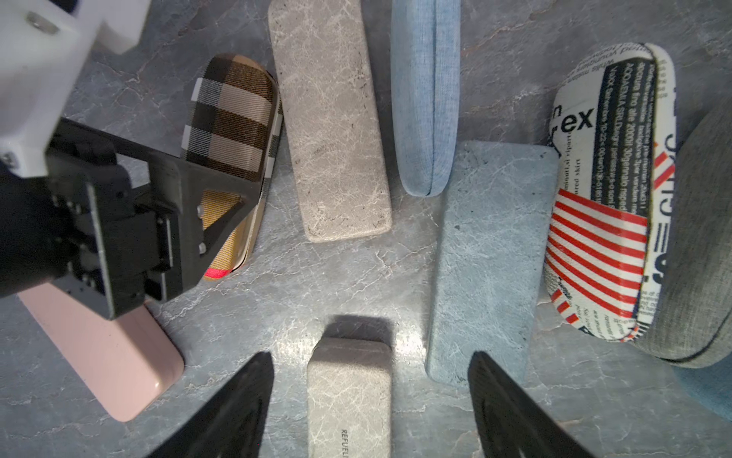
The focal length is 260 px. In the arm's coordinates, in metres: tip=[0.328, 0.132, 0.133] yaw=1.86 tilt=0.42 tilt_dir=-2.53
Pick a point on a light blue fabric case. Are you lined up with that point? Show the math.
Light blue fabric case: pixel (425, 21)
Where the gripper would land: (389, 276)
Gap right in the picture ≈ 0.023 m
Gap up in the picture ≈ 0.150 m
Picture right, in the arm's axes = (cos(yaw), sin(yaw)) = (cos(1.86), sin(1.86)) = (-0.285, 0.958)
Picture up, in the arm's axes = (-sin(yaw), cos(yaw)) = (-0.958, -0.285)
Move = gap right · picture right + gap up · picture up = 0.023 · (-0.285, 0.958) + 0.150 · (-0.958, -0.285) = (-0.150, -0.021) m
Target = tip + move = (0.328, 0.132) + (-0.150, -0.021) = (0.178, 0.111) m
Distance to move = √((-0.150)² + (-0.021)²) = 0.151 m
Lined up (within 0.02 m)? 0.151 ≥ 0.02, so no
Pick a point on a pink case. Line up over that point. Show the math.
Pink case: pixel (123, 357)
Where the gripper would land: (389, 276)
Gap right in the picture ≈ -0.232 m
Gap up in the picture ≈ -0.070 m
Picture right, in the arm's axes = (cos(yaw), sin(yaw)) = (cos(1.86), sin(1.86)) = (-0.285, 0.958)
Picture up, in the arm's axes = (-sin(yaw), cos(yaw)) = (-0.958, -0.285)
Move = gap right · picture right + gap up · picture up = -0.232 · (-0.285, 0.958) + (-0.070) · (-0.958, -0.285) = (0.133, -0.202) m
Target = tip + move = (0.328, 0.132) + (0.133, -0.202) = (0.461, -0.070) m
Distance to move = √(0.133² + (-0.202)²) = 0.242 m
Lined up before the move (within 0.02 m)? 0.242 ≥ 0.02, so no
